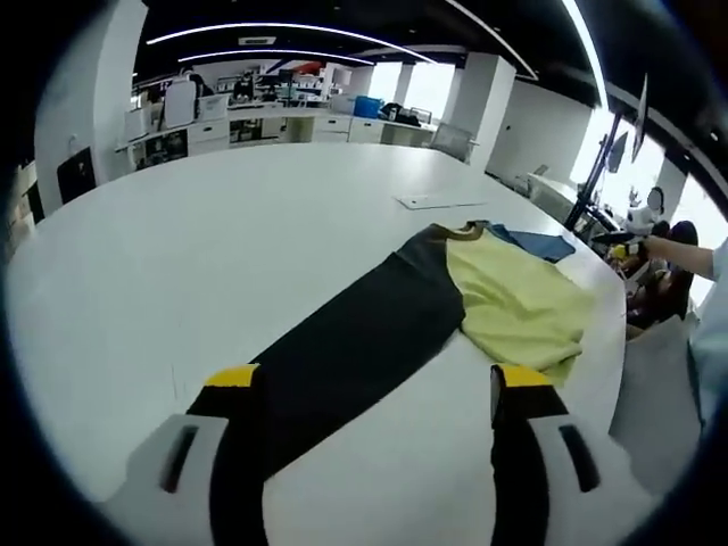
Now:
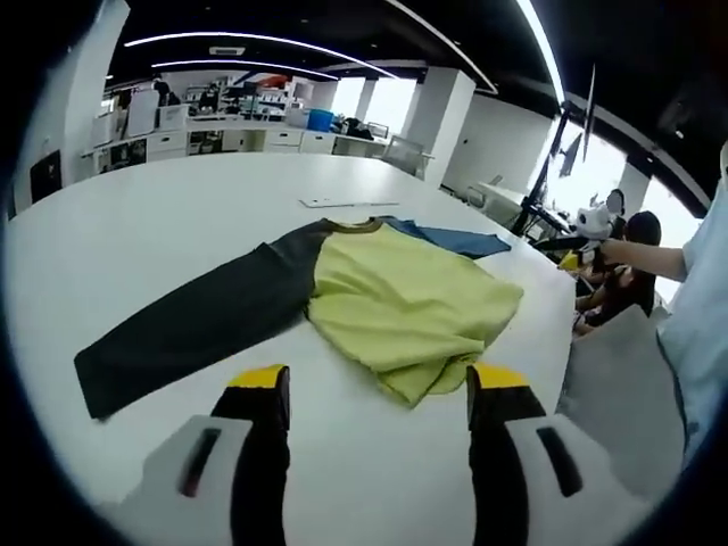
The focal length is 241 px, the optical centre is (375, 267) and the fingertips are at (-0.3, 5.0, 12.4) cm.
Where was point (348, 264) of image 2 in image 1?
[473, 273]
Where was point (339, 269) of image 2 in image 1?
[468, 278]
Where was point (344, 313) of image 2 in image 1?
[488, 324]
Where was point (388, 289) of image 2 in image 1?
[510, 298]
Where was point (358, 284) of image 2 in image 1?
[486, 294]
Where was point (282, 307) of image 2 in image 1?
[450, 323]
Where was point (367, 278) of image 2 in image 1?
[491, 286]
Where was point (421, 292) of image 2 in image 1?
[534, 300]
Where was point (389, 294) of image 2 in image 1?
[511, 302]
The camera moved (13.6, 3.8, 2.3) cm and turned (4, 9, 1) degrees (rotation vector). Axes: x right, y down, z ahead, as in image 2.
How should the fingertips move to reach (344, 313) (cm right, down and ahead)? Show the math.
Same point in image 1: (488, 324)
Lens distortion: too large to triangulate
Depth by eye ≈ 26.5 cm
Right of the camera = (x − centre x) × depth / focal length = (344 − 375) × 26.5 / 241 = -3.4 cm
Down from the camera = (y − centre y) × depth / focal length = (313 − 267) × 26.5 / 241 = 5.1 cm
From the fingertips = (right, down, depth) − fingertips = (-3.4, 5.1, 26.5) − (-0.3, 5.0, 12.4) = (-3.1, 0.1, 14.1) cm
Between the fingers? no
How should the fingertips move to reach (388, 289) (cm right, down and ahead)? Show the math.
Same point in image 1: (510, 298)
Lens distortion: too large to triangulate
Depth by eye ≈ 31.4 cm
Right of the camera = (x − centre x) × depth / focal length = (388 − 375) × 31.4 / 241 = 1.7 cm
Down from the camera = (y − centre y) × depth / focal length = (289 − 267) × 31.4 / 241 = 2.9 cm
From the fingertips = (right, down, depth) − fingertips = (1.7, 2.9, 31.4) − (-0.3, 5.0, 12.4) = (2.0, -2.1, 19.0) cm
Between the fingers? no
